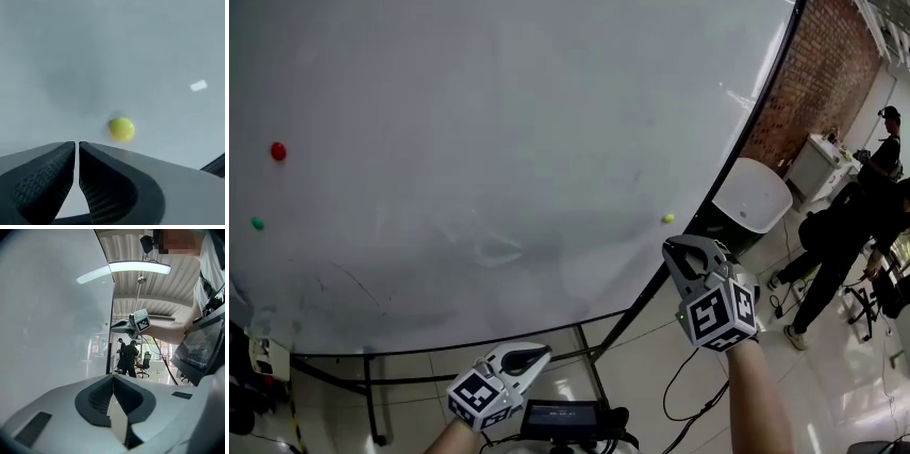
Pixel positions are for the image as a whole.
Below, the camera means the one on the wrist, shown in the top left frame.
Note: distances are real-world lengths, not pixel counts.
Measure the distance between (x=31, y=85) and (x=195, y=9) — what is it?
830 millimetres

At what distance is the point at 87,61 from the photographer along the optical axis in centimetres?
55.1

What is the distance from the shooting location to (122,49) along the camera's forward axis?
56.2 cm

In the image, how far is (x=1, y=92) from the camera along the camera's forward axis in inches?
20.80

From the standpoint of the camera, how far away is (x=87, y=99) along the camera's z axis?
598 mm

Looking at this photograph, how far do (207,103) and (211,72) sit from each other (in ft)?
0.49

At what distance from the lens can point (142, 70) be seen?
603 mm

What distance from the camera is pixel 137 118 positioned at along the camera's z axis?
660 millimetres

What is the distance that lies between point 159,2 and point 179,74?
0.33 meters

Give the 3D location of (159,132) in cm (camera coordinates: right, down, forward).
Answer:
(21.2, 9.7, 70.2)

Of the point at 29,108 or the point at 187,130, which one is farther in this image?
the point at 187,130

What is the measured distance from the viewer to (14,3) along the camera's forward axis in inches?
16.37

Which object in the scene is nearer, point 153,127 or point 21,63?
point 21,63

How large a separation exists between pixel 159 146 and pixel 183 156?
0.17 m

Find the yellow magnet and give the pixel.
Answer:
[122,129]

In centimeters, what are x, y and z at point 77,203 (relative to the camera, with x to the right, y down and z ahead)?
(-15.4, 46.7, 72.4)

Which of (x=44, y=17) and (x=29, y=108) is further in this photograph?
(x=29, y=108)

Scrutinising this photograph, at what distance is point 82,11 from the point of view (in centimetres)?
48.6
